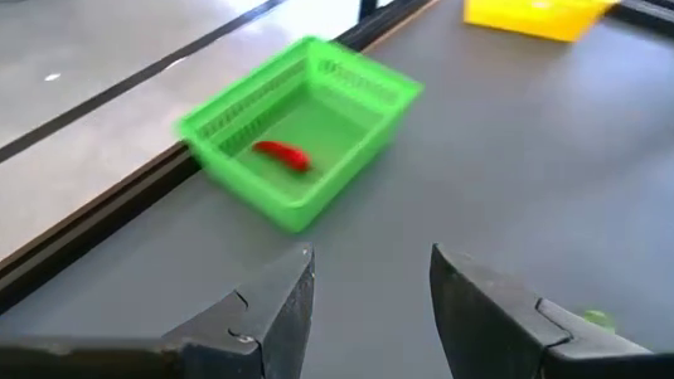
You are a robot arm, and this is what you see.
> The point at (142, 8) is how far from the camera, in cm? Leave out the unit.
202.9
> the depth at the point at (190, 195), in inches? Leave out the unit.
12.2
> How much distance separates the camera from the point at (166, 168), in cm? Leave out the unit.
30.2
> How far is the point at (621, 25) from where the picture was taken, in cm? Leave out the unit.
51.2
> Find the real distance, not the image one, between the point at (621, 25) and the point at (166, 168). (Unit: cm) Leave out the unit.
55.8
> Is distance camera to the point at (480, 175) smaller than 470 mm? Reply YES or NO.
YES
